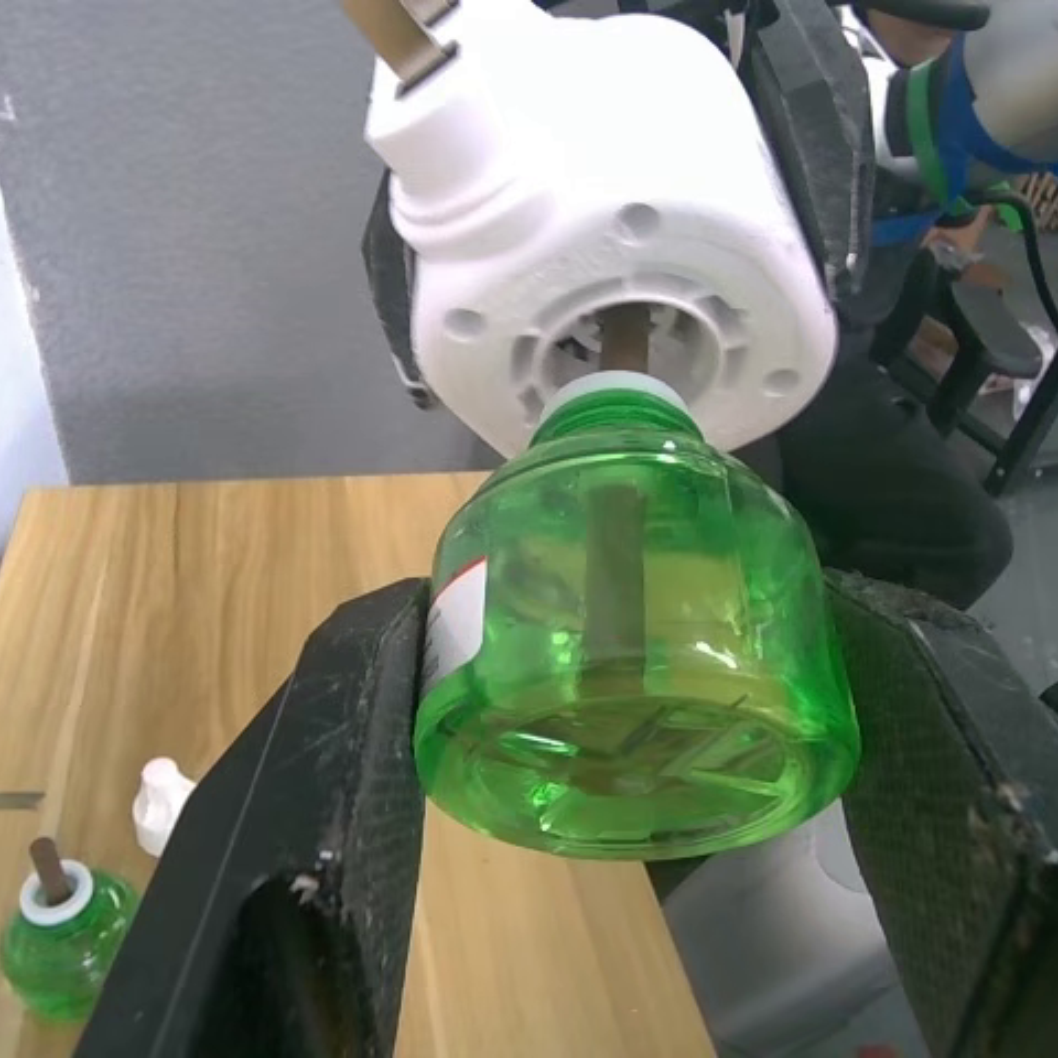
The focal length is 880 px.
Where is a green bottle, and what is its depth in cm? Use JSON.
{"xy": [58, 953], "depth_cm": 27.5}
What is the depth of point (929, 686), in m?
0.069
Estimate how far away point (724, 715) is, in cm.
7.2
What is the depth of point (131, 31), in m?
0.580
